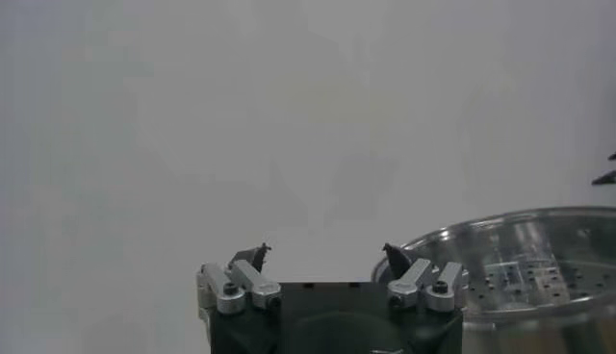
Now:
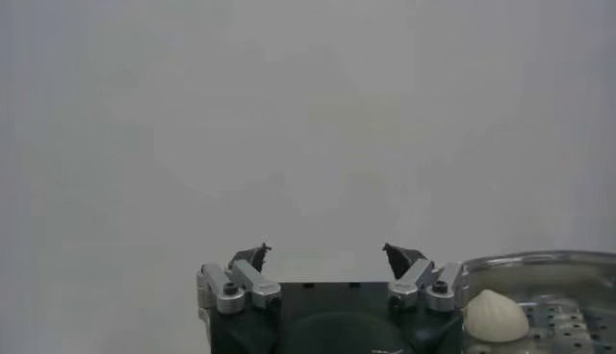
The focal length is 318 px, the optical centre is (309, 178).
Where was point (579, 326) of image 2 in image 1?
[557, 278]
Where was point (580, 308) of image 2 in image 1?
[558, 262]
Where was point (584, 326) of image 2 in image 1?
[562, 278]
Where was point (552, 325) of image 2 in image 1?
[532, 280]
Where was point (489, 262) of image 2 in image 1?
[472, 225]
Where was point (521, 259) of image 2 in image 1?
[502, 220]
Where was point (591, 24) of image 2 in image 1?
out of view
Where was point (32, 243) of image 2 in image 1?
out of view
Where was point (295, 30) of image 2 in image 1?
out of view
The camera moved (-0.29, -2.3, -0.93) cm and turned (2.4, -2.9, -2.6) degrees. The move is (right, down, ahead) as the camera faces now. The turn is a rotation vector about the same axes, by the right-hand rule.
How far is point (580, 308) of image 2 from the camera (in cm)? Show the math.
Same point in image 1: (558, 262)
Lens distortion: small
With the camera's turn undone = (558, 262) rotated by (-2.4, 2.9, 2.6) degrees = (584, 293)
Parallax in y = 293 - 308 = -15 px
Pixels from centre = 293 - 178 = 115 px
Depth = (focal length × move down - pixels from centre × move ahead) / parallax = (318 × (-2.3) - 115 × (-0.93)) / (-15) = (-731.4 - (-106.95)) / (-15) = -624.45 / (-15) = 41.6 cm
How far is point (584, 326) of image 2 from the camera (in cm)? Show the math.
Same point in image 1: (562, 278)
Lens distortion: small
With the camera's turn undone = (562, 278) rotated by (-2.4, 2.9, 2.6) degrees = (588, 310)
Parallax in y = 310 - 326 = -16 px
Pixels from centre = 310 - 178 = 132 px
Depth = (focal length × move down - pixels from centre × move ahead) / parallax = (318 × (-2.3) - 132 × (-0.93)) / (-16) = (-731.4 - (-122.76)) / (-16) = -608.64 / (-16) = 38.0 cm
